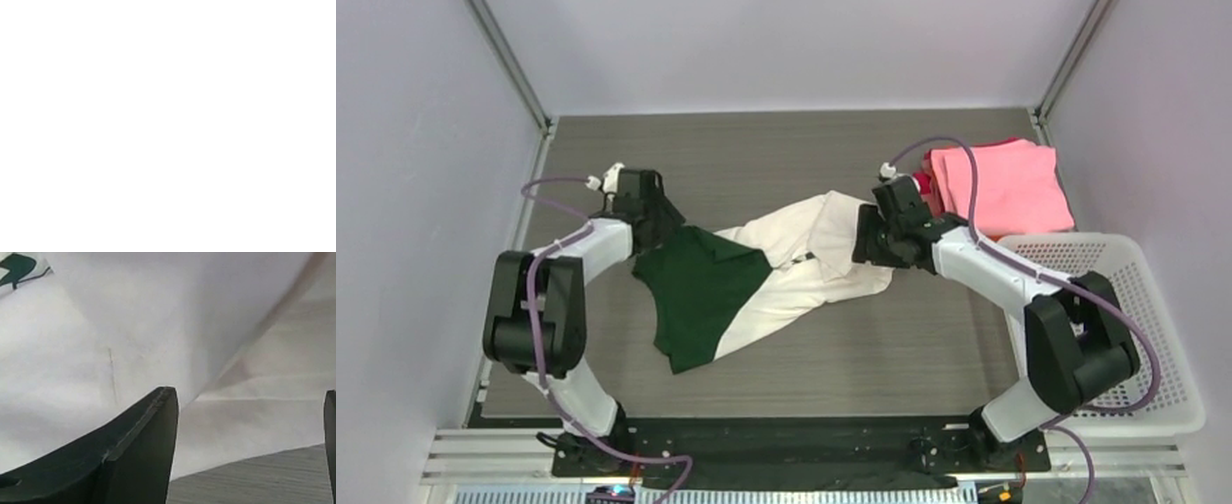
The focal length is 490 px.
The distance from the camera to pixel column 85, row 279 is 190 mm.
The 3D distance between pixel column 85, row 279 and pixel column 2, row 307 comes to 69 mm.
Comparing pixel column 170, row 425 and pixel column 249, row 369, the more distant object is pixel column 249, row 369.
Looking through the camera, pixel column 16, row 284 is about 237 mm away.
